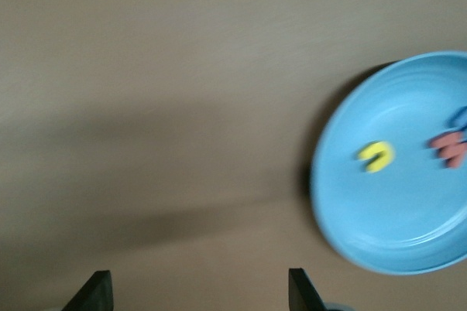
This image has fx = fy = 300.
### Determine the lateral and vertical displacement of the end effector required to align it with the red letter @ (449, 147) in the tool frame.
right: 216 millimeters / up: 63 millimeters

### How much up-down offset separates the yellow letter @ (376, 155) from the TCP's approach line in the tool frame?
up: 55 millimeters

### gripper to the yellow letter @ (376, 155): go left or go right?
right

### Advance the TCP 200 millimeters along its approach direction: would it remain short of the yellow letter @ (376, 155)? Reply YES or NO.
NO

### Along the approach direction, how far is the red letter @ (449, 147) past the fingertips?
about 108 millimeters

